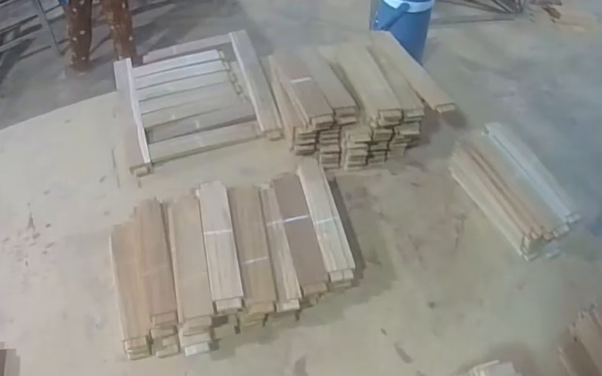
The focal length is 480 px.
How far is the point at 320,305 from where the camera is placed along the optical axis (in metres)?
0.730

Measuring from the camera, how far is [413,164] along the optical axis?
3.028 ft

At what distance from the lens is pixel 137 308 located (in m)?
0.675

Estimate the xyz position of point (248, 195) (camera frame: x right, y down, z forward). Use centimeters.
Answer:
(-8.6, 1.2, 79.0)

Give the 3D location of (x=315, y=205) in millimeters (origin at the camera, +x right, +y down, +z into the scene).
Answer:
(23, 29, 788)

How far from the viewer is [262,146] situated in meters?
0.935

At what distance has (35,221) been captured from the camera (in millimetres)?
831

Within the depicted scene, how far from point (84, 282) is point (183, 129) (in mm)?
378

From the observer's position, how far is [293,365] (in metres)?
0.668

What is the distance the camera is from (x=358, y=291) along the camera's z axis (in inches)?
29.41

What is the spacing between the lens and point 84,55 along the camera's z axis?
248.9 centimetres

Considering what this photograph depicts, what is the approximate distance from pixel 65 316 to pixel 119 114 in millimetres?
491

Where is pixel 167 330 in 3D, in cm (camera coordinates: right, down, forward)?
(-19.8, 20.7, 66.4)

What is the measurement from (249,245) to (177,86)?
0.516m

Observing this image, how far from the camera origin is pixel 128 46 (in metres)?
2.532
